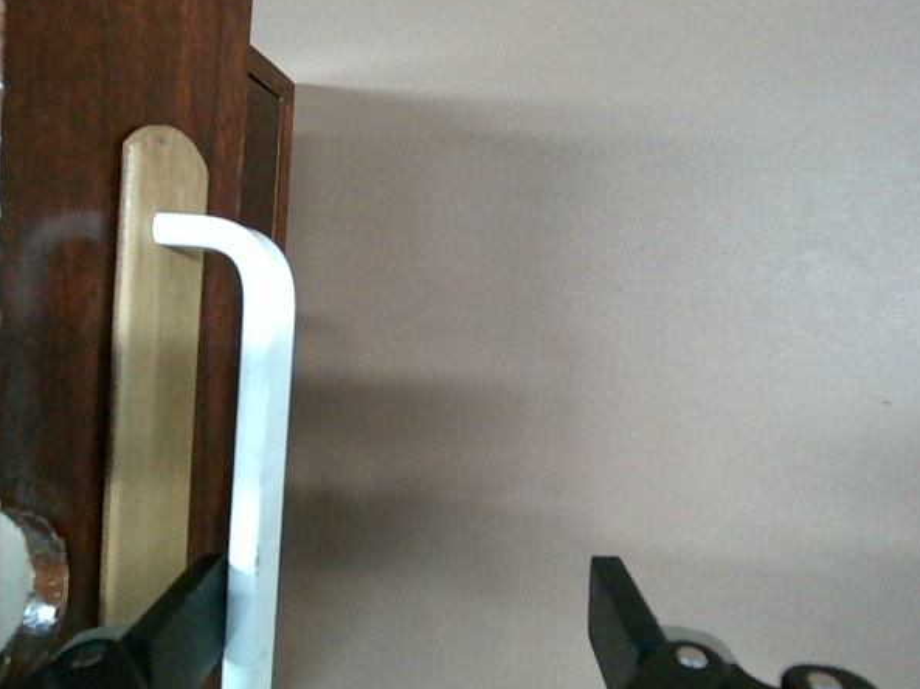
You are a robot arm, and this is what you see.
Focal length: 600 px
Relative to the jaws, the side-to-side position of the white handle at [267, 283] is 29 mm to the left.
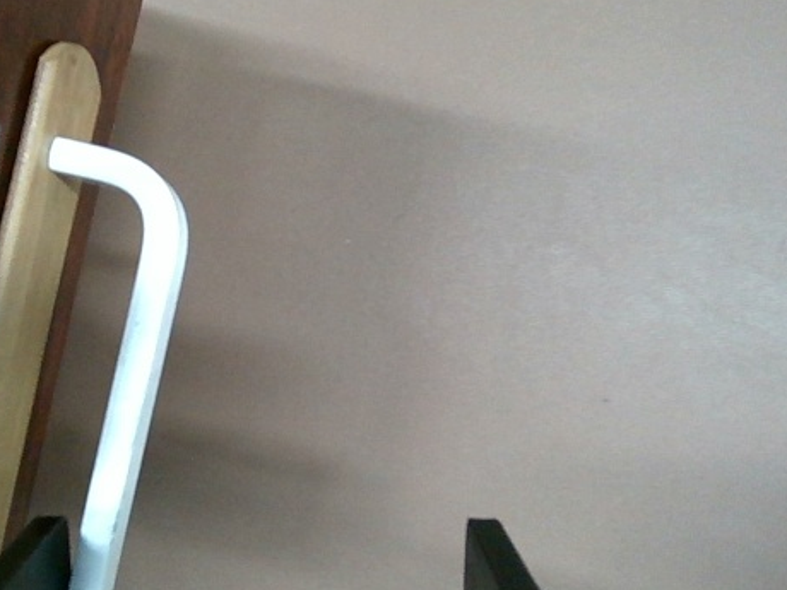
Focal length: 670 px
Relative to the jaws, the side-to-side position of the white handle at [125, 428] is 29 mm to the left.
